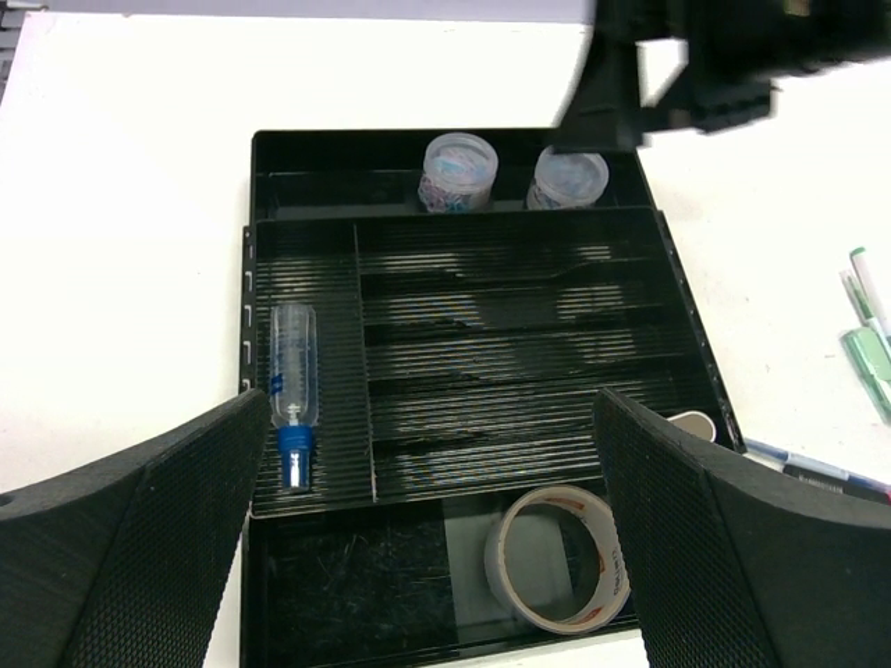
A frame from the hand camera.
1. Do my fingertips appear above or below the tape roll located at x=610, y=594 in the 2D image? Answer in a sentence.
In the 2D image, the fingertips are above the tape roll located at x=610, y=594.
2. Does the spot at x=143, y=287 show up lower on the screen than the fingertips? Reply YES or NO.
NO.
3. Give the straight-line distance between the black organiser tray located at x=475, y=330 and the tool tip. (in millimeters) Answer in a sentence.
From the end effector fingertips to the black organiser tray located at x=475, y=330 it is 277 mm.
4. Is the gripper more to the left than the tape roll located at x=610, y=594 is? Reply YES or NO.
YES
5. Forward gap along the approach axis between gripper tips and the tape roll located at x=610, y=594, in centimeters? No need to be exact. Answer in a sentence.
The forward distance from the fingertips along the gripper's pointing direction to the tape roll located at x=610, y=594 is 2 cm.
